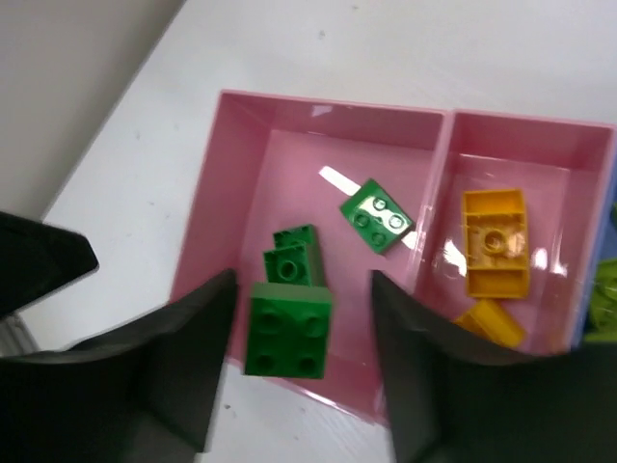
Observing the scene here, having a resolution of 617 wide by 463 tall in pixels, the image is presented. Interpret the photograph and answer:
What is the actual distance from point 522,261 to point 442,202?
0.197ft

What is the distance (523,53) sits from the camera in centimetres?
25.3

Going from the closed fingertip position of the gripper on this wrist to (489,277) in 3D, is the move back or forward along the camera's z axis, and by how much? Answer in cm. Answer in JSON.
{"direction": "forward", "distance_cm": 6.0}

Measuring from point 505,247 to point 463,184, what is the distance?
2.53 inches

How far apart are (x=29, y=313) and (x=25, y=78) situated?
24.1cm

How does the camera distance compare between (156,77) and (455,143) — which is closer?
(455,143)

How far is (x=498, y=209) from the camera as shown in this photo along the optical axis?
0.22 meters

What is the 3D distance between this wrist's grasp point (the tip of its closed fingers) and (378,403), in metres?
0.10

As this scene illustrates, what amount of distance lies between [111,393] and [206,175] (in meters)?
0.21

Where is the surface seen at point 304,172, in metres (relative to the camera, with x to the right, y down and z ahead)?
(-0.010, -0.044, 0.298)

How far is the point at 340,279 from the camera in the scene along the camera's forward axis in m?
0.28

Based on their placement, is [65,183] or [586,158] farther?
[65,183]

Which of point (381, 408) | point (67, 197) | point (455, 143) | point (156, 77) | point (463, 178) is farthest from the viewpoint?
point (67, 197)

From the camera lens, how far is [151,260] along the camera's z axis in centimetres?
34.8

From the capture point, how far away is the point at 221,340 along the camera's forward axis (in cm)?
12.4

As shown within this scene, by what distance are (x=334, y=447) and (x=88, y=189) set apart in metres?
0.34

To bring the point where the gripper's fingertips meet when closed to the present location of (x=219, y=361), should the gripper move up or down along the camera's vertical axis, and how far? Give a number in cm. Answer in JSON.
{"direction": "down", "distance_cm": 2.3}

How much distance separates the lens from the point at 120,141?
38.1 centimetres

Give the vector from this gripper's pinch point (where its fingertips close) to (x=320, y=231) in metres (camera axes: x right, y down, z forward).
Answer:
(0.008, -0.017, 0.138)

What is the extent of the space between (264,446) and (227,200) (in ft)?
0.62

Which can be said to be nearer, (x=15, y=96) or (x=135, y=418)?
(x=135, y=418)

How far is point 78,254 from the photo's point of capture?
116 mm

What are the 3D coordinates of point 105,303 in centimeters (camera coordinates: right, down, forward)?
(-20.5, 7.2, 36.3)

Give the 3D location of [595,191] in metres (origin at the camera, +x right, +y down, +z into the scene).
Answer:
(0.129, -0.017, 0.173)

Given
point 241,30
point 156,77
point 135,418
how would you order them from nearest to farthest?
point 135,418, point 241,30, point 156,77

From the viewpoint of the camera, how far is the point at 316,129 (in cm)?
28.1

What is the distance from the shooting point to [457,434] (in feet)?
0.20
